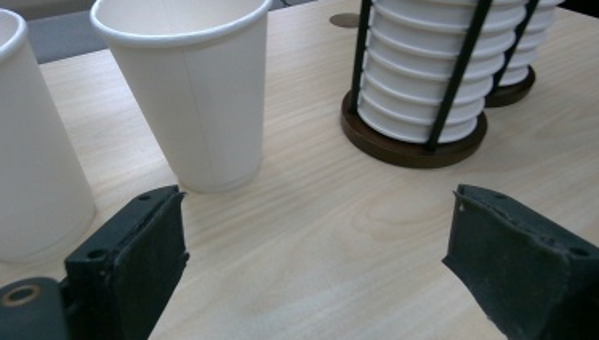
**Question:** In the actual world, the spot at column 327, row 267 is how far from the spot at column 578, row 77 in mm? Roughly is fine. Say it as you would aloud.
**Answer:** three hundred fifteen millimetres

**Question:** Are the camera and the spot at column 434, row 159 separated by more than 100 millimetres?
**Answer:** yep

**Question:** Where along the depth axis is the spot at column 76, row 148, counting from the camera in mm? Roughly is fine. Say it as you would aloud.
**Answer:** two hundred fifty-three millimetres

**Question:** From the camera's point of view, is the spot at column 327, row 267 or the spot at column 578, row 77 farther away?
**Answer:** the spot at column 578, row 77

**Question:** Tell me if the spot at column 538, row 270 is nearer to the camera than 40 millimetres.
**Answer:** nope

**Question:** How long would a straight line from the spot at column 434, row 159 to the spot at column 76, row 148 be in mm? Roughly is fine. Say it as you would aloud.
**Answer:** two hundred fifty-seven millimetres

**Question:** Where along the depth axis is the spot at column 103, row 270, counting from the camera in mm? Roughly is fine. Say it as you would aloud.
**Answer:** sixty-two millimetres

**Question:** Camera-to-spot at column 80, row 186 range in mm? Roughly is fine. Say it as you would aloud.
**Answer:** one hundred ninety-one millimetres

